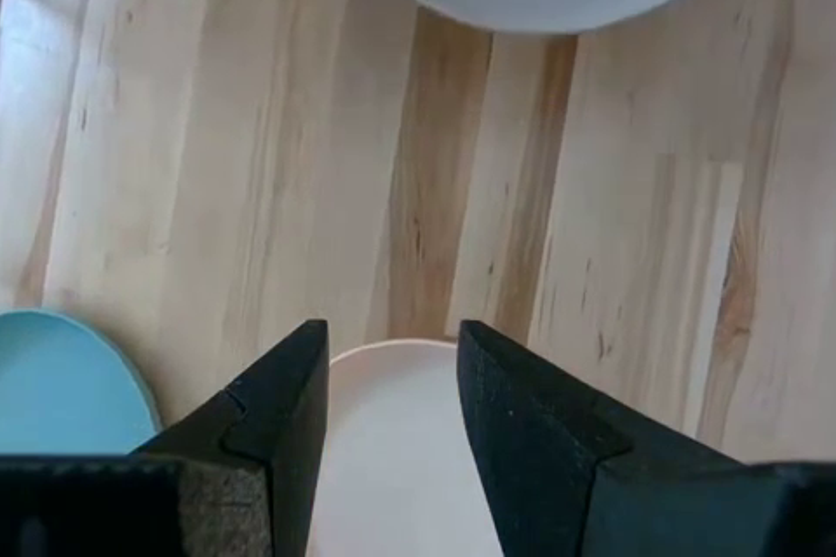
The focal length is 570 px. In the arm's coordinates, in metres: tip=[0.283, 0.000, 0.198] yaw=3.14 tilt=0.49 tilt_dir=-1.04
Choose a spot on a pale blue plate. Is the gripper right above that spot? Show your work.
Pale blue plate: pixel (33, 390)
Going straight down, the gripper lands at: (466, 306)
Offset right in the image ≈ -0.289 m
Offset up in the image ≈ -0.058 m
Image right, in the arm's axes = (cos(yaw), sin(yaw)) = (cos(3.14), sin(3.14)) = (-1.000, 0.002)
Image up, in the arm's axes = (-sin(yaw), cos(yaw)) = (-0.002, -1.000)
Move = offset right * image right + offset up * image up = -0.289 * (-1.000, 0.002) + (-0.058) * (-0.002, -1.000) = (0.289, 0.057) m
Target = tip + move = (0.283, 0.000) + (0.289, 0.057) = (0.572, 0.057) m
Distance to move = sqrt(0.289^2 + 0.057^2) = 0.295 m
Lined up (within 0.02 m)? 0.295 >= 0.02, so no
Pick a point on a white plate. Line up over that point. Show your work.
White plate: pixel (401, 505)
Going straight down, the gripper lands at: (466, 306)
Offset right in the image ≈ -0.039 m
Offset up in the image ≈ -0.113 m
Image right, in the arm's axes = (cos(yaw), sin(yaw)) = (cos(3.14), sin(3.14)) = (-1.000, 0.002)
Image up, in the arm's axes = (-sin(yaw), cos(yaw)) = (-0.002, -1.000)
Move = offset right * image right + offset up * image up = -0.039 * (-1.000, 0.002) + (-0.113) * (-0.002, -1.000) = (0.039, 0.113) m
Target = tip + move = (0.283, 0.000) + (0.039, 0.113) = (0.322, 0.113) m
Distance to move = sqrt(0.039^2 + 0.113^2) = 0.120 m
Lined up before moving (within 0.02 m)? 0.120 >= 0.02, so no
